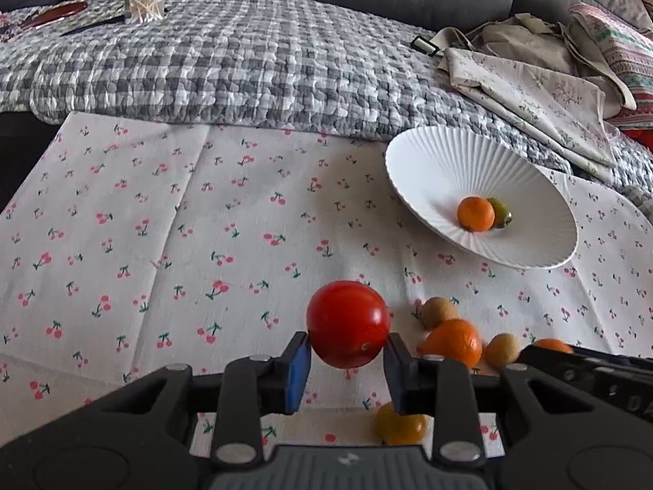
If the camera were level and pointing due north, would the white ribbed bowl seen at 435,164 be toward the west or east?

East.

Moving the yellow fruit seen at 399,425 and the red tomato seen at 349,323 only sideways so that one eclipses the other as seen from the camera, which does the eclipsing, the red tomato seen at 349,323 or the yellow fruit seen at 399,425?

The red tomato.

